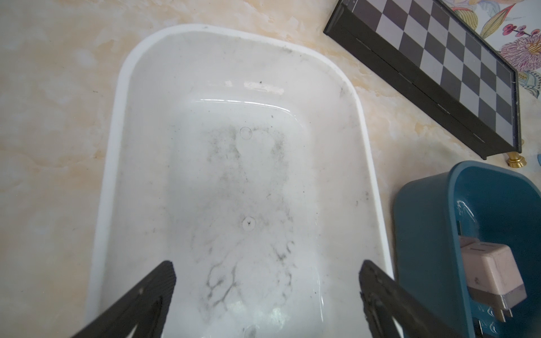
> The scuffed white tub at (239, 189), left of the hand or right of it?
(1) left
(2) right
1
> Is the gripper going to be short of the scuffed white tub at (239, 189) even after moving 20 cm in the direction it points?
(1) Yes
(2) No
2
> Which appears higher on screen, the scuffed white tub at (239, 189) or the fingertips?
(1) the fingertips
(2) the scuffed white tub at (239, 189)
2
